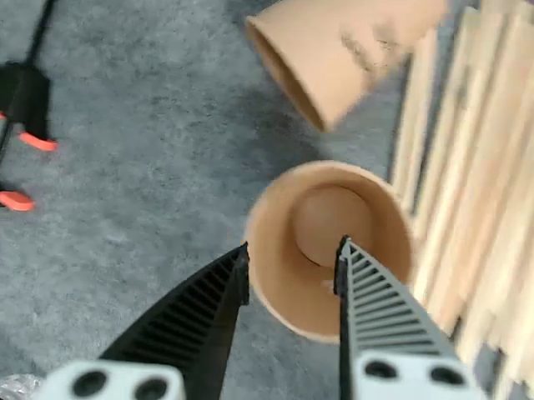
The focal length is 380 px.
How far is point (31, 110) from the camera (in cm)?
27.3
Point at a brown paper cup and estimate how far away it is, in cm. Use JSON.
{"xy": [321, 202], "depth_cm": 24.3}
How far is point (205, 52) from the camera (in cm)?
25.6
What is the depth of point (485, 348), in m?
0.227
